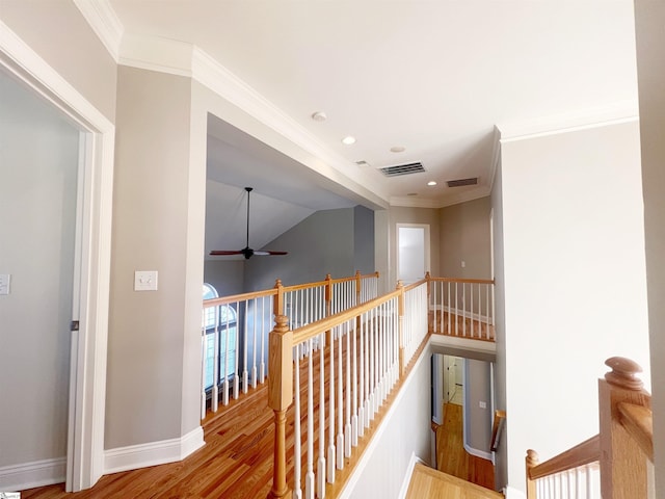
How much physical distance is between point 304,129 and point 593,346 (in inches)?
134

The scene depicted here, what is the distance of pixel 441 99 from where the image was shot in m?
2.33

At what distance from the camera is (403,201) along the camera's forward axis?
224 inches

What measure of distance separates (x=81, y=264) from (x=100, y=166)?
538 millimetres

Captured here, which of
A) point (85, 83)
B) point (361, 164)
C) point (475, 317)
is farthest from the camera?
point (475, 317)

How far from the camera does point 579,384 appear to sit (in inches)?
95.5

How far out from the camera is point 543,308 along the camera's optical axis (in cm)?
256

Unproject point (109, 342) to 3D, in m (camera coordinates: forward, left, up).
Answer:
(1.51, 1.25, -0.52)

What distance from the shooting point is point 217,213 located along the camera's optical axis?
207 inches

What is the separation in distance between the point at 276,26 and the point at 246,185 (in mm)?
3292

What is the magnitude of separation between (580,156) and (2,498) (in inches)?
179

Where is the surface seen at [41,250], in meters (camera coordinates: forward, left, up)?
(1.47, 1.60, 0.00)

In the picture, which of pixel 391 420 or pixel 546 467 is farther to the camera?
pixel 391 420

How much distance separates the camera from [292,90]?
7.22 feet

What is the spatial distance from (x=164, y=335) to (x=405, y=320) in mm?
2362

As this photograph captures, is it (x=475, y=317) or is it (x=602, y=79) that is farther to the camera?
(x=475, y=317)

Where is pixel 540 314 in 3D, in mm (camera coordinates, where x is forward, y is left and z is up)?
(2574, -2000, -623)

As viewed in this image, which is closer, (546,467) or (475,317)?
(546,467)

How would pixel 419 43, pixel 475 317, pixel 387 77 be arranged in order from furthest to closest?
pixel 475 317 > pixel 387 77 > pixel 419 43

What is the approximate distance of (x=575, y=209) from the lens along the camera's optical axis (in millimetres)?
2492

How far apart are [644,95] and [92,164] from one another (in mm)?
2134

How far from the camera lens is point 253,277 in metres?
7.83

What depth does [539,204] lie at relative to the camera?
8.58ft
